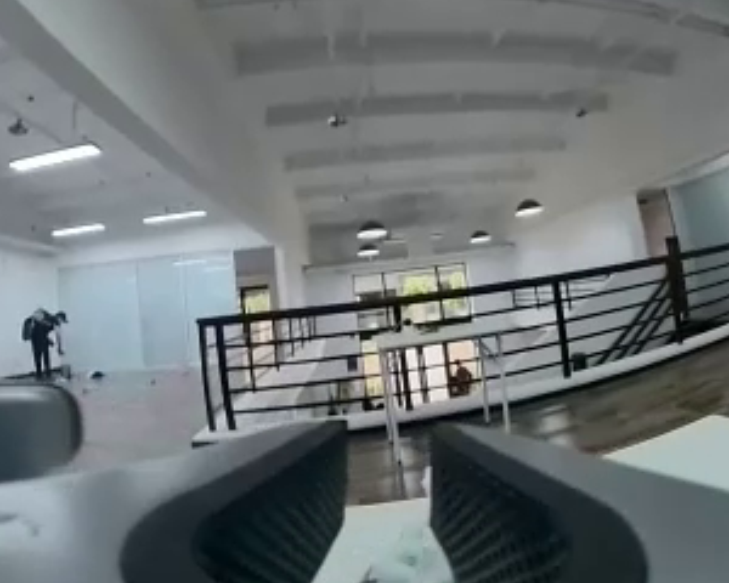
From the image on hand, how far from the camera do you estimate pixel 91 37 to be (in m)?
1.182

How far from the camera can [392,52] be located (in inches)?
121.78

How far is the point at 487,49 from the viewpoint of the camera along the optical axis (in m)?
3.116

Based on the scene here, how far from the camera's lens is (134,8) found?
1.455 meters

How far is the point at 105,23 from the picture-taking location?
1.252m

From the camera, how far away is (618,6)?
2.166 metres
